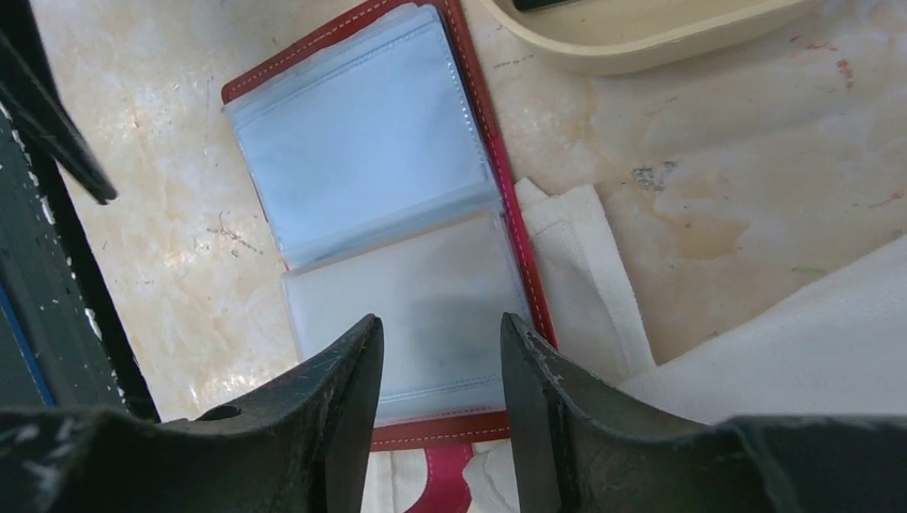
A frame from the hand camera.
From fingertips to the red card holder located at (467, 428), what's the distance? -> 4.5 cm from the fingertips.
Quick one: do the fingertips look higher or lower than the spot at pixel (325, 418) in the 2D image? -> The fingertips are higher in the 2D image.
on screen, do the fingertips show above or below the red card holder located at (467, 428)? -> The fingertips appear above the red card holder located at (467, 428) in the picture.
